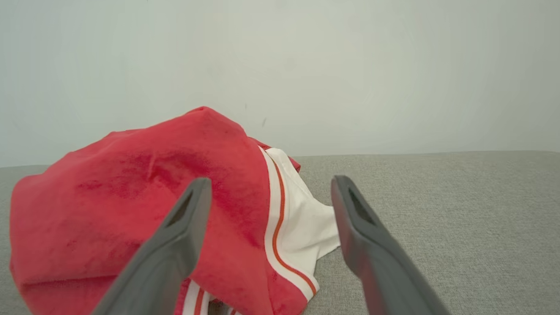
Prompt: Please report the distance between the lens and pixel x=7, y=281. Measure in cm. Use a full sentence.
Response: Seen from the camera, pixel x=7, y=281 lies at a depth of 25.4 cm.

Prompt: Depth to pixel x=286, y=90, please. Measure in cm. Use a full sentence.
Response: Pixel x=286, y=90 lies at roughly 59.2 cm from the camera.

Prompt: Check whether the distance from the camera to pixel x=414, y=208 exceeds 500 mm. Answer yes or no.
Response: No

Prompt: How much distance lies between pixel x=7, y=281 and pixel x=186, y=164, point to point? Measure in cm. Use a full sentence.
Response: The 3D distance between pixel x=7, y=281 and pixel x=186, y=164 comes to 22.4 cm.

